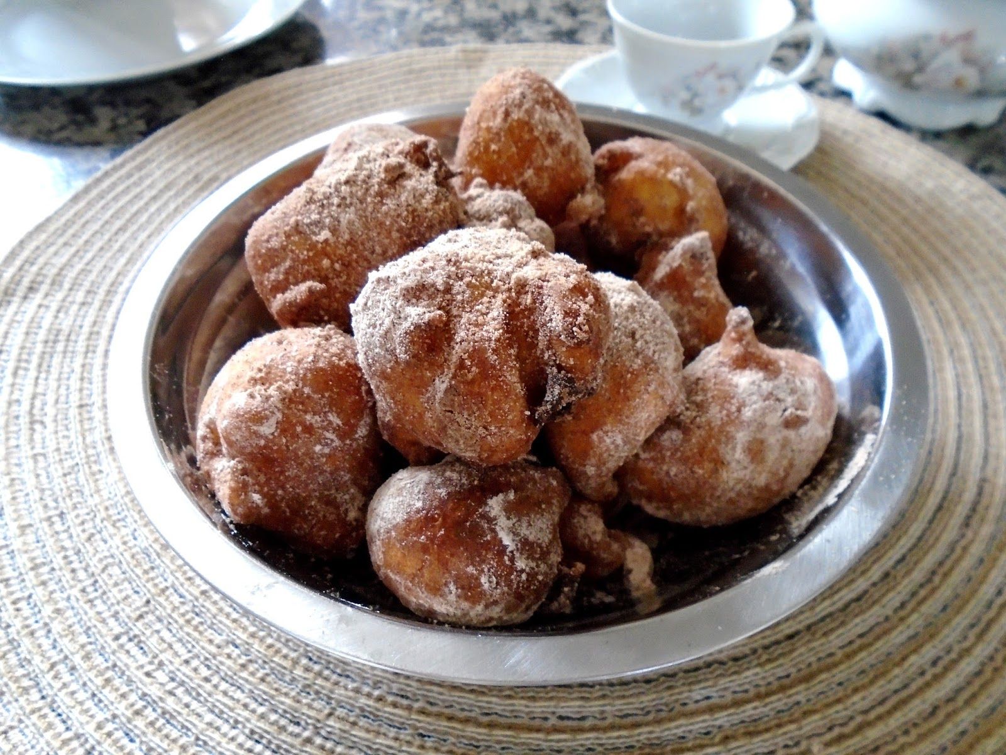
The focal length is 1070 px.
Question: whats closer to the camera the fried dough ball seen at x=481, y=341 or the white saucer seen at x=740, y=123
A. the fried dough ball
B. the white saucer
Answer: A

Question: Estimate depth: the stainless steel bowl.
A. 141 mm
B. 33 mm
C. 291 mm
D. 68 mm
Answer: C

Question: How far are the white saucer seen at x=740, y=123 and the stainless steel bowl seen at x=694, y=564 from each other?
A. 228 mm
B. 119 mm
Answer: A

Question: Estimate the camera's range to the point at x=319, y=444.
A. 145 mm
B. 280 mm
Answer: B

